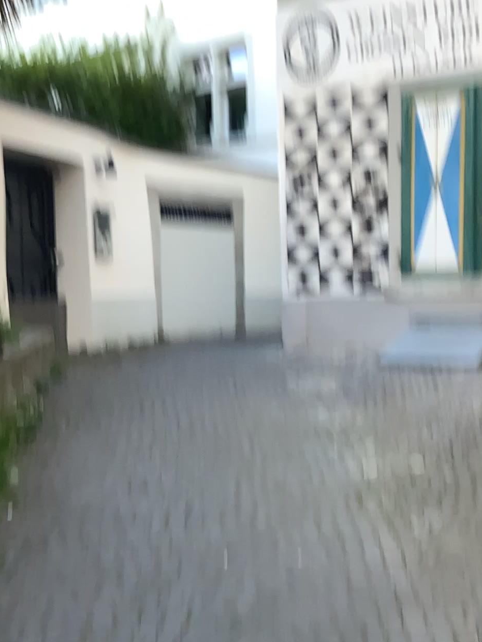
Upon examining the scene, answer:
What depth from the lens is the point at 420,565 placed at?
3.07m

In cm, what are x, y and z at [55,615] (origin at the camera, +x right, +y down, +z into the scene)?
(-59, 94, 265)

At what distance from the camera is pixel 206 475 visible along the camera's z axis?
422 cm

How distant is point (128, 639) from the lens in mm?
2506

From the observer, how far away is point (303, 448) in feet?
15.7

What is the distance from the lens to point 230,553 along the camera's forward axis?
10.4 ft

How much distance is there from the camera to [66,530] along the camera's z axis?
11.2 feet

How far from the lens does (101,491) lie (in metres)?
3.94

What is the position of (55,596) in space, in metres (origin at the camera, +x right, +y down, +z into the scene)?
(-0.62, 0.92, 2.78)

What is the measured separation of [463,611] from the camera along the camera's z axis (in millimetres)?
2678

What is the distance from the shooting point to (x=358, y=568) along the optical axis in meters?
3.05
